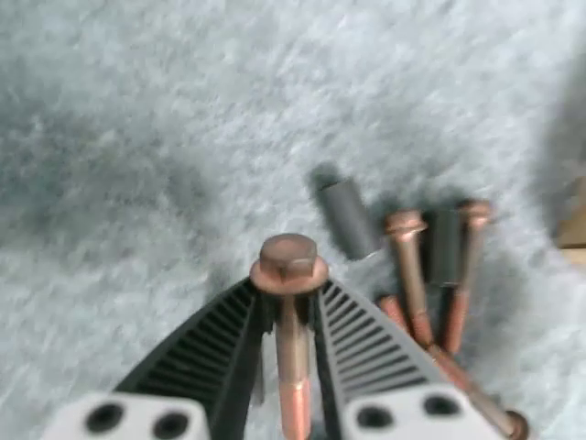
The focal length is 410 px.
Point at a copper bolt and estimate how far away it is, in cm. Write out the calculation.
Pixel: (404, 224)
Edge pixels: (405, 211), (412, 326)
Size in the image = √((412 - 405)² + (326 - 211)²) = 115 px
Actual size ≈ 5.2 cm
Distance from the camera = focal length · actual size / size in the image = 410 · 5.2 / 115 = 18.5 cm
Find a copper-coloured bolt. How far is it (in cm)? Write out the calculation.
Pixel: (477, 210)
Edge pixels: (457, 351), (477, 201)
Size in the image = √((477 - 457)² + (351 - 201)²) = 151 px
Actual size ≈ 7.1 cm
Distance from the camera = focal length · actual size / size in the image = 410 · 7.1 / 151 = 19.3 cm
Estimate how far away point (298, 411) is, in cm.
13.4
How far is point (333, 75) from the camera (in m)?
0.192
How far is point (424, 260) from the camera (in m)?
0.189
